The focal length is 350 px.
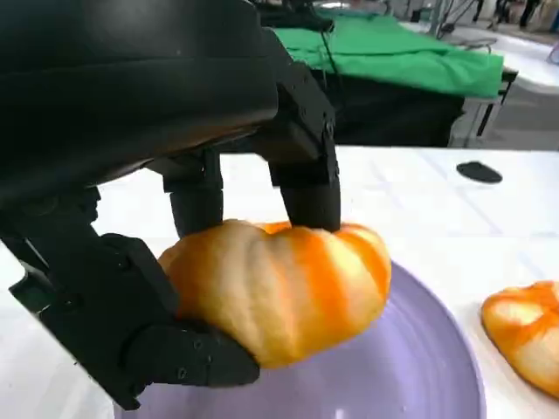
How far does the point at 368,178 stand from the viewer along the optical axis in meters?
0.424

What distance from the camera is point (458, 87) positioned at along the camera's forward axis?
2.025 feet

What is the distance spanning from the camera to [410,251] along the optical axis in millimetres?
309

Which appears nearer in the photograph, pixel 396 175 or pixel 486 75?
pixel 396 175

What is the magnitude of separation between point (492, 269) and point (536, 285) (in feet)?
0.203

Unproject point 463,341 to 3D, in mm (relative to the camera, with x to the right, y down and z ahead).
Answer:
(105, 77, 200)

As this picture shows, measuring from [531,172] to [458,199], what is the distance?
0.163 metres

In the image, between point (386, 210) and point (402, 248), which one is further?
point (386, 210)

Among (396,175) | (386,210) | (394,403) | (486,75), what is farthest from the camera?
(486,75)

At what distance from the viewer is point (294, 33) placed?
72.7 centimetres

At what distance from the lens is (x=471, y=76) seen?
2.004ft

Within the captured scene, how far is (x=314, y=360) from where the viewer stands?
210 millimetres

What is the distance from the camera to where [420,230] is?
0.340 metres

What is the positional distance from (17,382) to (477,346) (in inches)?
11.04

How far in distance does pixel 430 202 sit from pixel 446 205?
18mm

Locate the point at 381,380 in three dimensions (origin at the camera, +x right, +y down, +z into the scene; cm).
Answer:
(5.7, 10.0, 20.1)

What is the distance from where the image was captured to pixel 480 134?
691 millimetres
